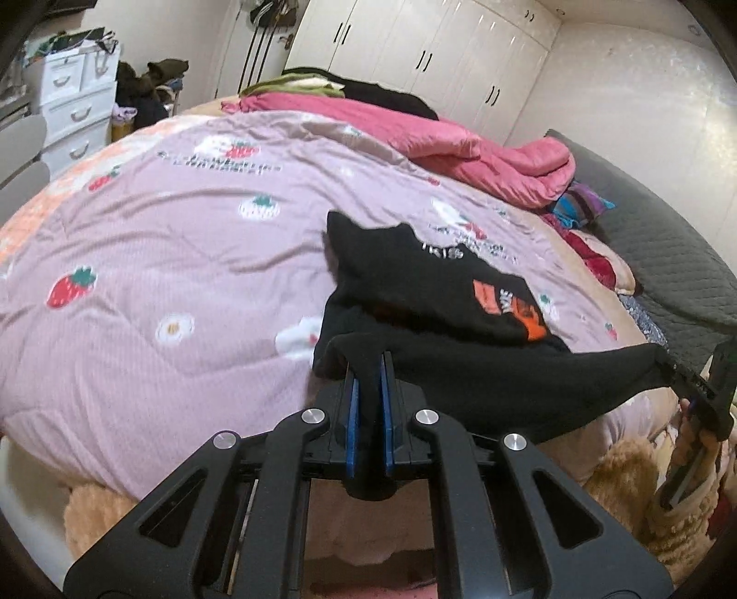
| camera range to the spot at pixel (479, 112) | 92 inches |
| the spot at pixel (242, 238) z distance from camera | 13 inches |
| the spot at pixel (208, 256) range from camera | 11 inches |
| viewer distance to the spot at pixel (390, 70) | 80 inches |
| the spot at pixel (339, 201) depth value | 19 inches |
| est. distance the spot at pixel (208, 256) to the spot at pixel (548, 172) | 71 inches |
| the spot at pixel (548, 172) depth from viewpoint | 53 inches |
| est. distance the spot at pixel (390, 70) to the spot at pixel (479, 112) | 40 inches |
